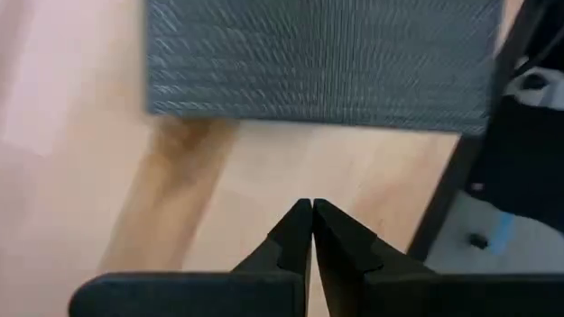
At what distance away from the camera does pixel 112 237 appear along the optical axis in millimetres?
177

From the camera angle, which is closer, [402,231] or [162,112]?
[162,112]

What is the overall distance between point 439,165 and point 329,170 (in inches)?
3.44

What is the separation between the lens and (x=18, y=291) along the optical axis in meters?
0.172

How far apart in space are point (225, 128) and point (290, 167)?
49 millimetres

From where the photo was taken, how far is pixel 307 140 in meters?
0.192

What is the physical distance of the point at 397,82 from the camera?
0.197 meters

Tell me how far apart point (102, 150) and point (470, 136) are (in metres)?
0.252

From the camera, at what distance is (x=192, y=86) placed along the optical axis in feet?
0.566

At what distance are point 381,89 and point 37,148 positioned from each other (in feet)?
0.688

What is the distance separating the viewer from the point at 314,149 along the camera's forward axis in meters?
0.194

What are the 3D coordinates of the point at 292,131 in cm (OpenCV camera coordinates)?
(0.7, -1.7, 18.9)

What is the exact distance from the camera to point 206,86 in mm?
174

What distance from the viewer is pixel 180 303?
0.035m

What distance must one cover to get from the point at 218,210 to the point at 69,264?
0.094 m

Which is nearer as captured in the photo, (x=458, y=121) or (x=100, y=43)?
(x=100, y=43)

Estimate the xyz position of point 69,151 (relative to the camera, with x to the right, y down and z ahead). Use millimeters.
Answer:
(-121, -4, 166)

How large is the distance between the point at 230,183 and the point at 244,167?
0.013 meters

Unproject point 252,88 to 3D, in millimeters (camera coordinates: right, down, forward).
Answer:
(-18, -43, 179)

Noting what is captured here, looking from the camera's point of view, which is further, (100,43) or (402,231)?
(402,231)

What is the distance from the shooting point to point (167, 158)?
0.177m
